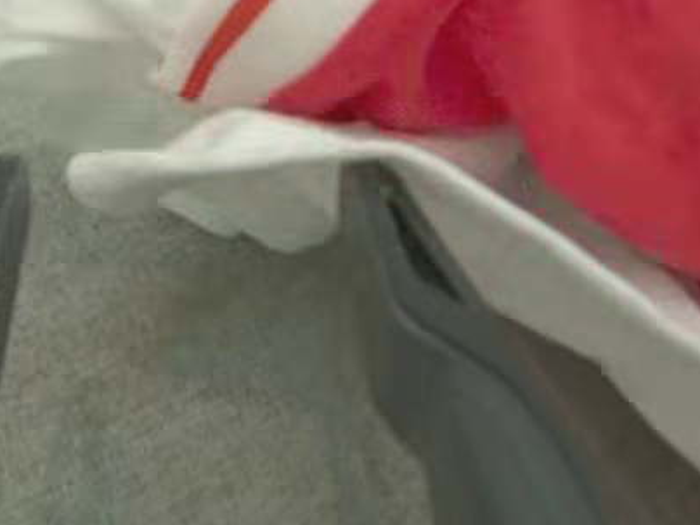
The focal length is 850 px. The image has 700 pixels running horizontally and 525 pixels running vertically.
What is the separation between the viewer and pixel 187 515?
5.48 inches

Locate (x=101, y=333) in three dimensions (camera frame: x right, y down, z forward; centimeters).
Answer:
(-4.4, 1.3, 15.0)

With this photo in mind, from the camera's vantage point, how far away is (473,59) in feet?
0.391

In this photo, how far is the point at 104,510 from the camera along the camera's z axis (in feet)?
0.447

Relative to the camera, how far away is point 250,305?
160 millimetres

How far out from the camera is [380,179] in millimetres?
103

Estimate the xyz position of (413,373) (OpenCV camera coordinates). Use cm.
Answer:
(0.6, 1.1, 8.8)

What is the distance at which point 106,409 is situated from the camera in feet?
0.472

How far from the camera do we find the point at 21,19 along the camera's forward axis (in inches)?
4.37

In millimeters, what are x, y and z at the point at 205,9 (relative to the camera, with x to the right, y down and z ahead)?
(-19, -34, 110)

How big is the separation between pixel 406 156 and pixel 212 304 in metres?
0.066

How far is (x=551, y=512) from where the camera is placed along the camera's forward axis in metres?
0.073

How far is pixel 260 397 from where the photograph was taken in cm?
15.2
